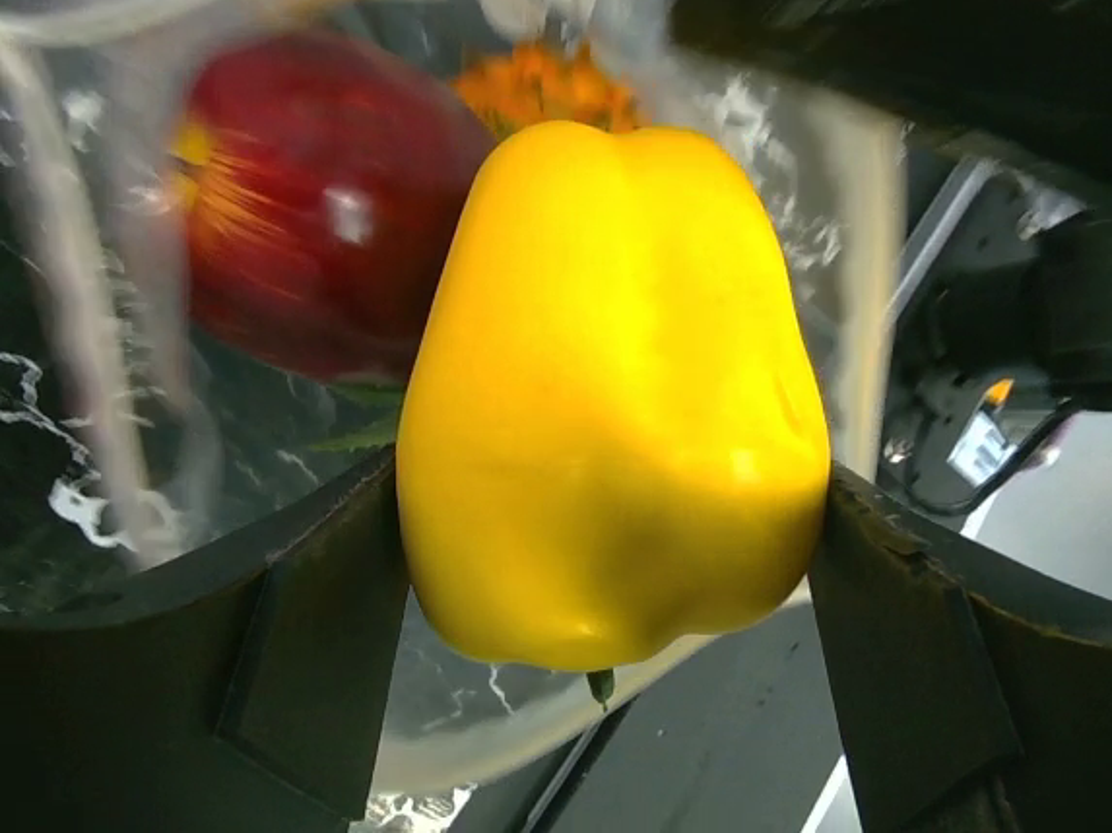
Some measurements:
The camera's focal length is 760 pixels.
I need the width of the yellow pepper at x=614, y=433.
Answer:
approx. 6.4 cm
